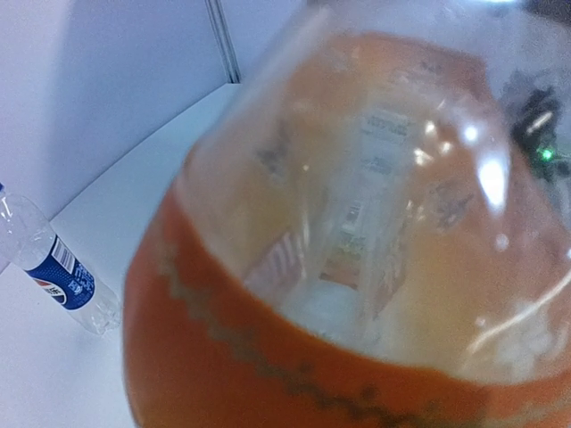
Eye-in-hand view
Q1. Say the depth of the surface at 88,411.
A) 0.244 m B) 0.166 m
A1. A

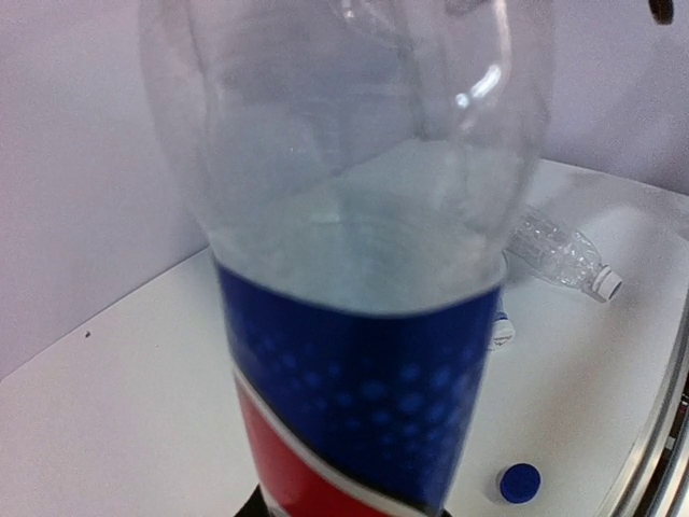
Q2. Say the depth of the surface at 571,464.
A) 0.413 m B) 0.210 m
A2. B

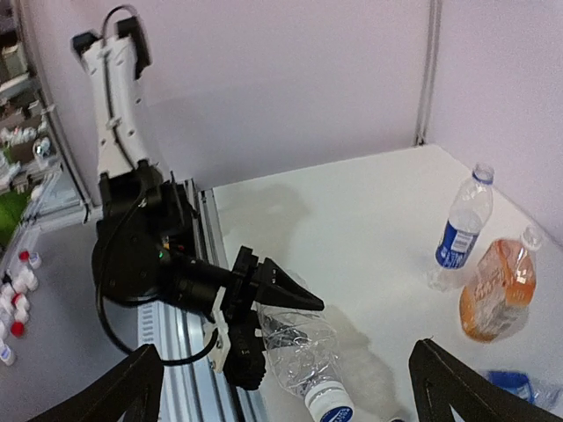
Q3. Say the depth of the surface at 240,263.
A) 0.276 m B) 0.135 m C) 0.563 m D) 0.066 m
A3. A

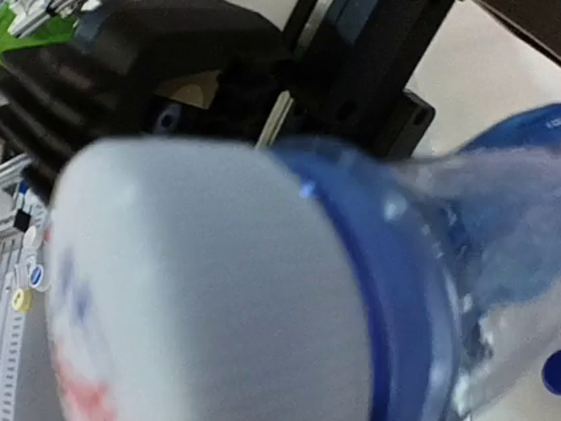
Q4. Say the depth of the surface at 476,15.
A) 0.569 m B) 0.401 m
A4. B

